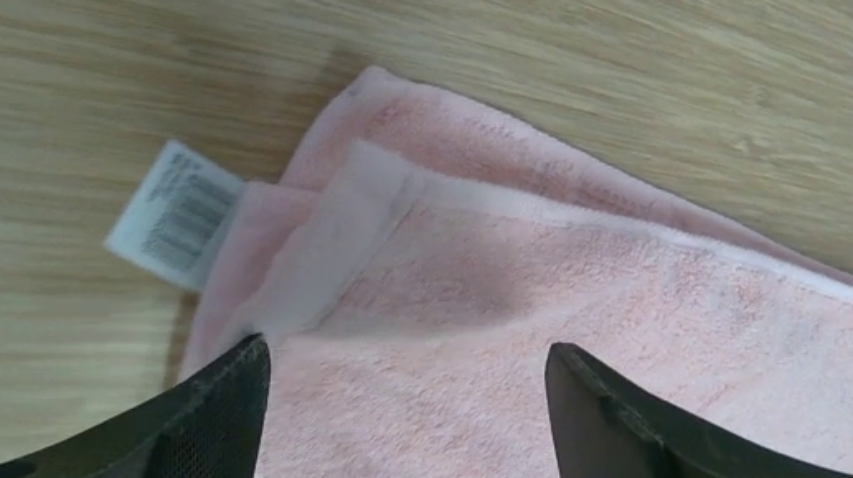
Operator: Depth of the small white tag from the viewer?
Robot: 15.2 centimetres
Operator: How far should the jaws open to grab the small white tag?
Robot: 2.2 centimetres
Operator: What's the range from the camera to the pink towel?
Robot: 17.6 centimetres
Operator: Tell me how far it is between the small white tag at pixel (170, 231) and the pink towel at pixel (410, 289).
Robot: 6.2 centimetres
